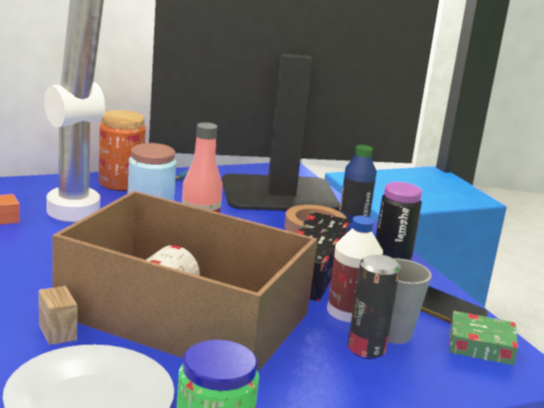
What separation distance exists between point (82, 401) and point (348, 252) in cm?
41.9

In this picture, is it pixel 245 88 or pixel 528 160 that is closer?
pixel 245 88

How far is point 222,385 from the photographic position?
34.40 inches

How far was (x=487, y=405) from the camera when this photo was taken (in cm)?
105.0

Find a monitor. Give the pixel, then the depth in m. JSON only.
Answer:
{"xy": [291, 86], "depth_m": 1.538}

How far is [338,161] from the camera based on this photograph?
429.4cm

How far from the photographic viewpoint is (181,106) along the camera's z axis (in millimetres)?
1549

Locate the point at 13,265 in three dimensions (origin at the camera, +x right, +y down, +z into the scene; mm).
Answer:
(-392, 93, 1269)

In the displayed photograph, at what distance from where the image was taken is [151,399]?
97.4 centimetres

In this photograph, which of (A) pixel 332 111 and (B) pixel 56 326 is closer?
(B) pixel 56 326

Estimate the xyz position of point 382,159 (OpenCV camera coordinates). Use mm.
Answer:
(219, -88, 1651)

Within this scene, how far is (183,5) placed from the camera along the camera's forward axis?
1479mm

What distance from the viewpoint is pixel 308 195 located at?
5.357 feet

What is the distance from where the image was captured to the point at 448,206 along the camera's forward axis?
2.373 meters

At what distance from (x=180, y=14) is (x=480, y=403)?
0.842m

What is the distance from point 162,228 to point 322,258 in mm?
246

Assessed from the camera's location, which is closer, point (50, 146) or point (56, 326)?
point (56, 326)

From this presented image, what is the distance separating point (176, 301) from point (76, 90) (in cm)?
47.3

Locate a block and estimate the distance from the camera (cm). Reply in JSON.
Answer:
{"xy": [58, 315], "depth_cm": 106.6}
